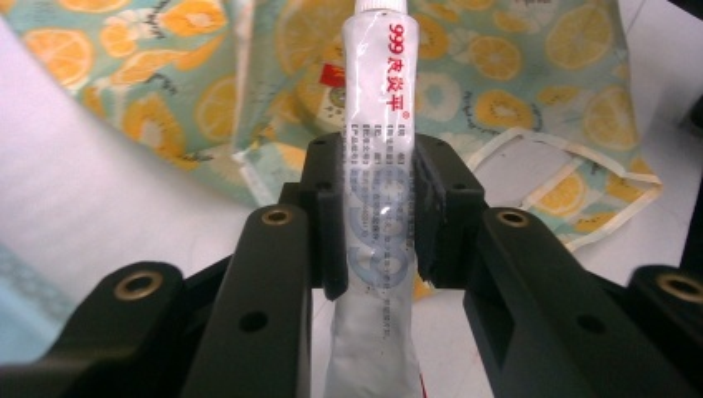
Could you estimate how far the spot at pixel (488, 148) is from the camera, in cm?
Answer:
26.8 centimetres.
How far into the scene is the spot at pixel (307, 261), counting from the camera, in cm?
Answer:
6.9 centimetres.
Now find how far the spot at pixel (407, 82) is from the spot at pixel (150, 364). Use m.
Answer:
0.078 metres.
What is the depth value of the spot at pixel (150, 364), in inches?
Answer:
2.1 inches.
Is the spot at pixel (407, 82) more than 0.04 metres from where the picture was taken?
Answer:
Yes.
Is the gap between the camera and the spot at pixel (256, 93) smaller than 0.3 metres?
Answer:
Yes.
